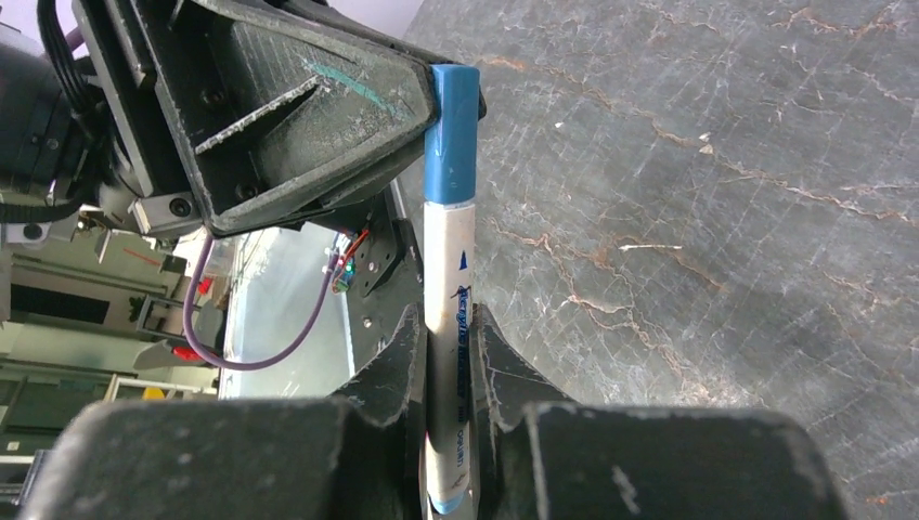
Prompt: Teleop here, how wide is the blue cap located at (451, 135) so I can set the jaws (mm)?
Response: Approximately 11 mm

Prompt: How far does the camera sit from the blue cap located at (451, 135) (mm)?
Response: Approximately 104 mm

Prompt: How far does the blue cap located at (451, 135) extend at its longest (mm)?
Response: Approximately 30 mm

